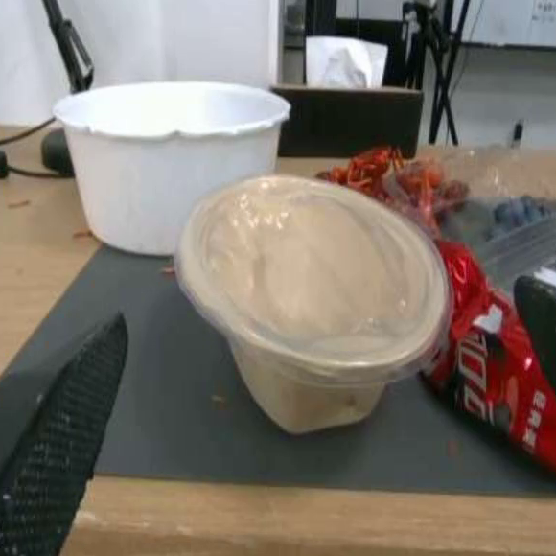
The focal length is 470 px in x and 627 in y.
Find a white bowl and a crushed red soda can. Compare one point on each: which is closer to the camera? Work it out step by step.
White bowl: at (168, 159), depth ≈ 37.5 cm
Crushed red soda can: at (504, 381), depth ≈ 23.7 cm
Comparison: 23.7 < 37.5
Closer: crushed red soda can
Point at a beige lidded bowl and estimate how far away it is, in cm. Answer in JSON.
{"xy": [312, 297], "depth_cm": 27.8}
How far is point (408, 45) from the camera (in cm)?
216.9
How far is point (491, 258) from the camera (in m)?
0.400
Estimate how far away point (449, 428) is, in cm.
25.6
